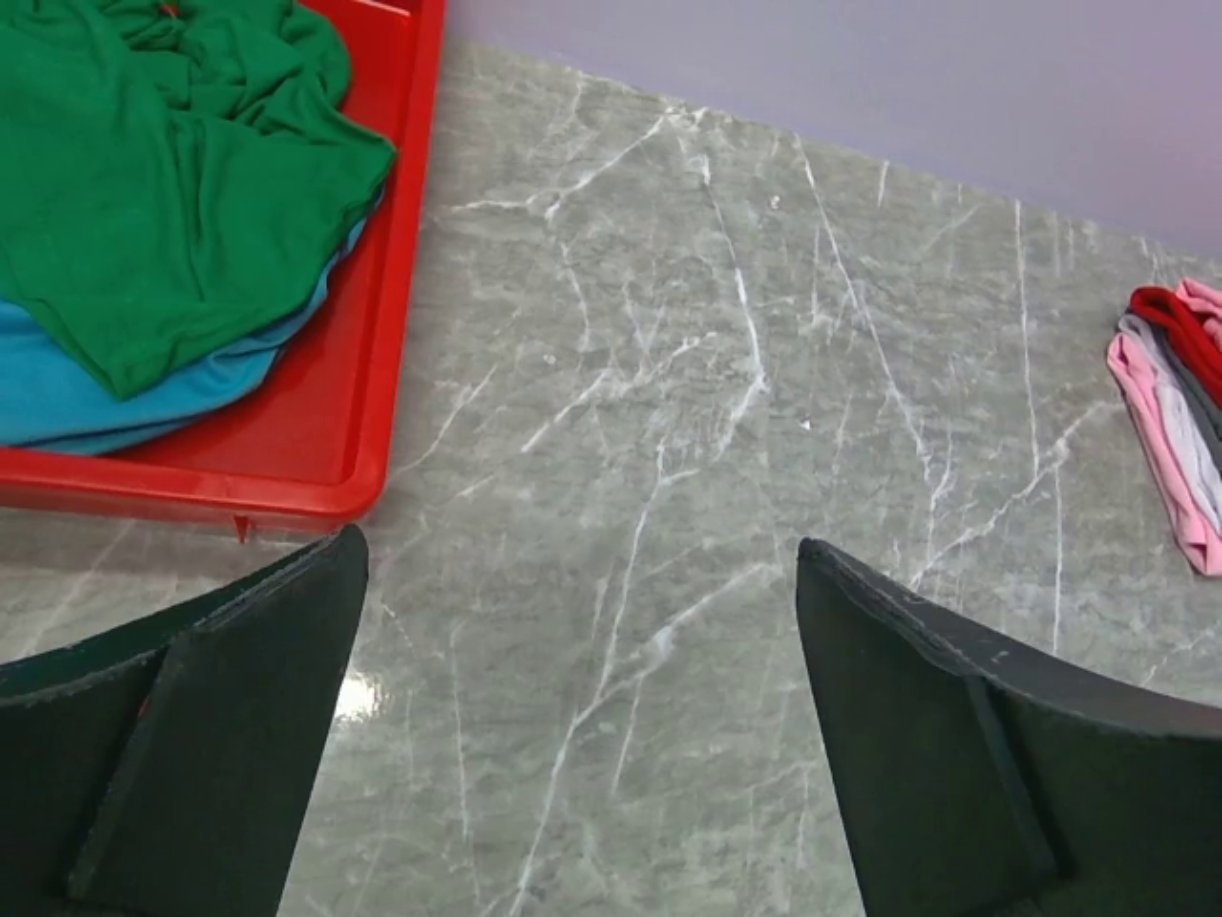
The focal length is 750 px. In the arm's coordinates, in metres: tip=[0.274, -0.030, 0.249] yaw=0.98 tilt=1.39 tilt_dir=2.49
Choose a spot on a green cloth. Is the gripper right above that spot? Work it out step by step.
Green cloth: at (188, 176)
Going straight down, the gripper lands at: (432, 728)
Error right in the image ≈ -0.165 m
Error up in the image ≈ 0.259 m
Image right, in the arm's axes = (cos(yaw), sin(yaw)) = (cos(0.98), sin(0.98)) = (0.557, 0.830)
Image up, in the arm's axes = (-sin(yaw), cos(yaw)) = (-0.830, 0.557)
Move = error right × image right + error up × image up = -0.165 × (0.557, 0.830) + 0.259 × (-0.830, 0.557) = (-0.307, 0.007) m
Target = tip + move = (0.274, -0.030) + (-0.307, 0.007) = (-0.033, -0.023) m
Distance to move = √((-0.307)² + 0.007²) = 0.307 m
Lined up (within 0.02 m)? 0.307 ≥ 0.02, so no
